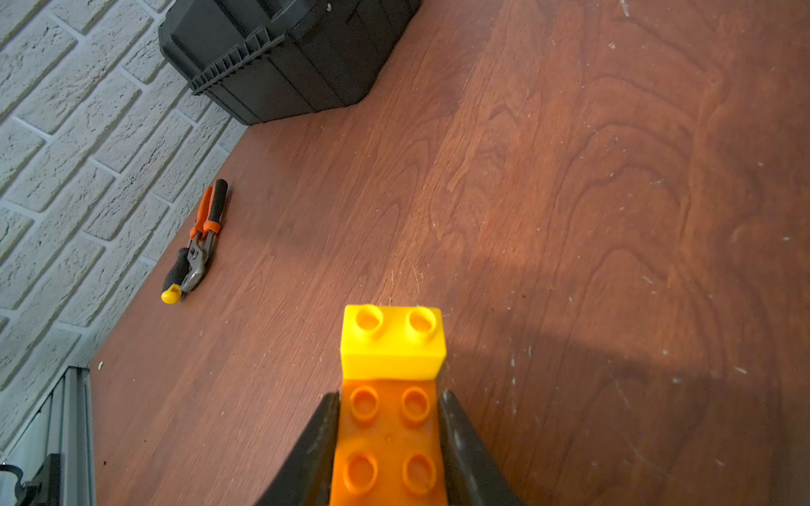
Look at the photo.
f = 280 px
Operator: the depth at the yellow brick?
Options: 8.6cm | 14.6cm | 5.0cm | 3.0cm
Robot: 8.6cm
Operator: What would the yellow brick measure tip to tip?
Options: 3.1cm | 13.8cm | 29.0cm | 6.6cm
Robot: 3.1cm
